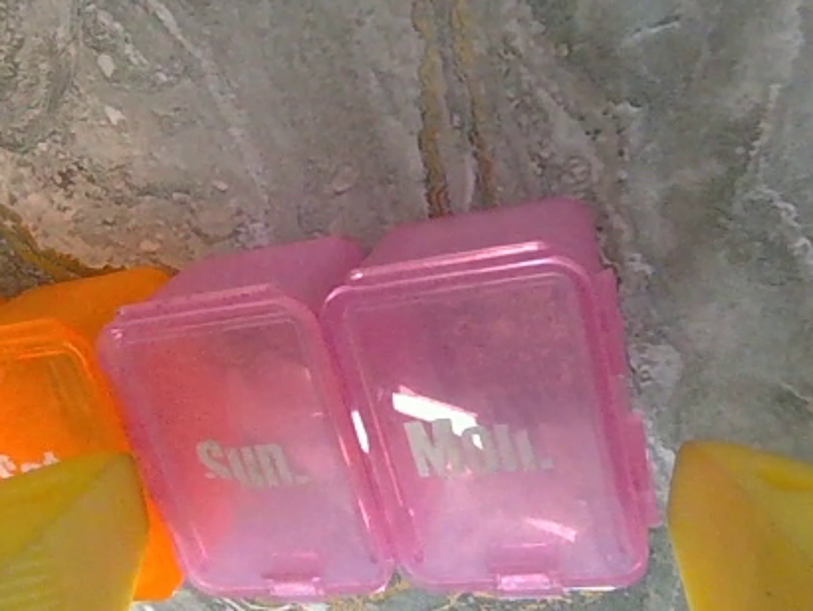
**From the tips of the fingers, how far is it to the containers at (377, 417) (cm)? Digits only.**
1.7

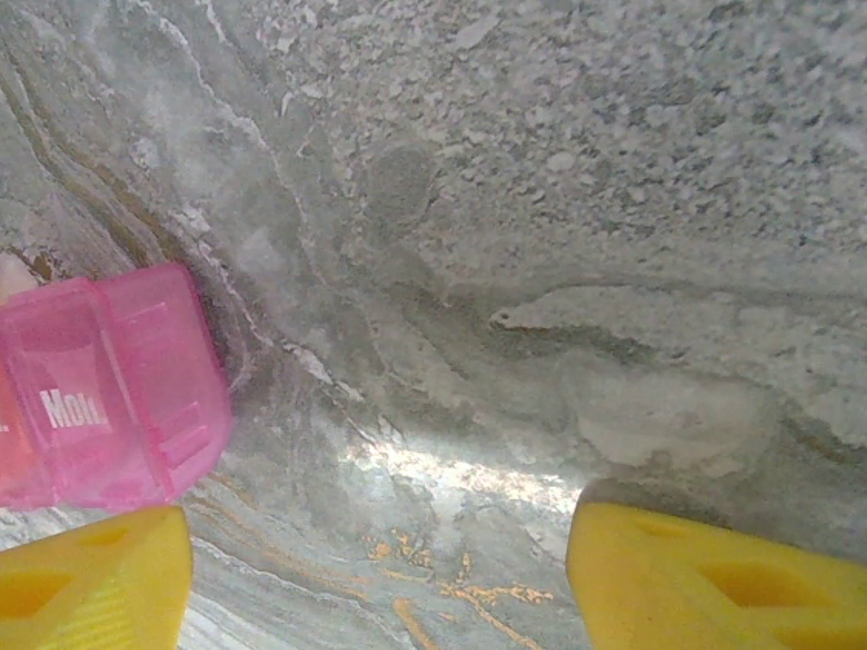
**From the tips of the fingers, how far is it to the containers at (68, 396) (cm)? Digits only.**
5.6

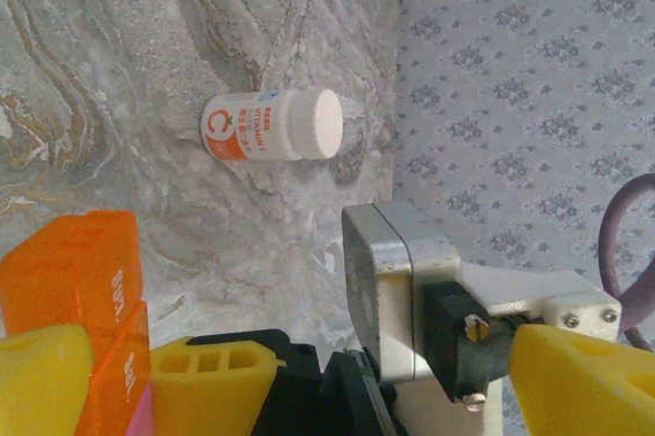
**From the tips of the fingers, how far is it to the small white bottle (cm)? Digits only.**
18.4

